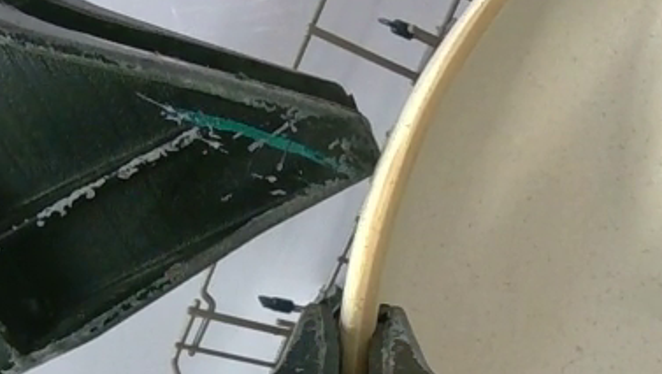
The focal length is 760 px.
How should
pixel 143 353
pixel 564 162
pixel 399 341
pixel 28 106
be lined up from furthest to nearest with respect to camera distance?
pixel 143 353
pixel 564 162
pixel 28 106
pixel 399 341

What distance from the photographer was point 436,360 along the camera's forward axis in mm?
145

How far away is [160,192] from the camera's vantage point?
0.485 ft

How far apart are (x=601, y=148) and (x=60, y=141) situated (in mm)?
113

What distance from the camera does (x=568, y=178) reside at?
0.163 metres

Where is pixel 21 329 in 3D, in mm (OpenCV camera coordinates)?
(-57, 27, 141)

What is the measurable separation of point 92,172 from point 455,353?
7.8 centimetres

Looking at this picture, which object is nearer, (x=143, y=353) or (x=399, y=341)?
(x=399, y=341)

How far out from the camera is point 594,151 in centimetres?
16.6

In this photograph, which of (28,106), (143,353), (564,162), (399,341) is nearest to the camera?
(399,341)

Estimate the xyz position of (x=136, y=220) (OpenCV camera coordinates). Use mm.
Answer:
(-38, 7, 149)

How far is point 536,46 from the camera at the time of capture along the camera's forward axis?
155 millimetres

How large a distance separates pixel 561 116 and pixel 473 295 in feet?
0.142

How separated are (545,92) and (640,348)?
2.56 inches

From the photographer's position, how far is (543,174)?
0.524 feet

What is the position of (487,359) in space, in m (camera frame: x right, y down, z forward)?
(0.032, 0.035, 0.151)

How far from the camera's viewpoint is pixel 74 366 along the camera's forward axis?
0.630 metres

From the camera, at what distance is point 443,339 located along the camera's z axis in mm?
146

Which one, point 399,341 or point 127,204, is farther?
point 127,204

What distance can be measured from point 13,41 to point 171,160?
34 mm

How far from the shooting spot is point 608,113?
0.167m

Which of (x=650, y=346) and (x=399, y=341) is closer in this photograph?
(x=399, y=341)
